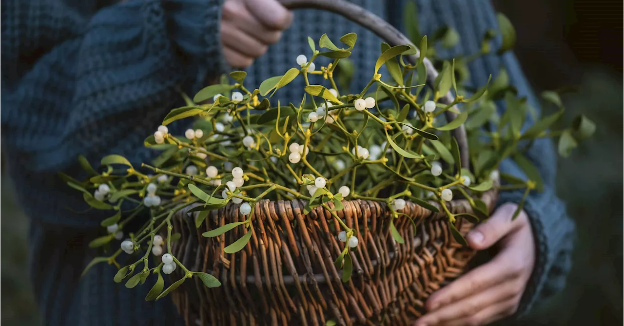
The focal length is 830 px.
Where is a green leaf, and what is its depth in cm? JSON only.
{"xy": [542, 125], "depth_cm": 85.9}
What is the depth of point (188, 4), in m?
0.887
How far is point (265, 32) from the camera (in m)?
0.853
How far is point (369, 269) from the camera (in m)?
0.729
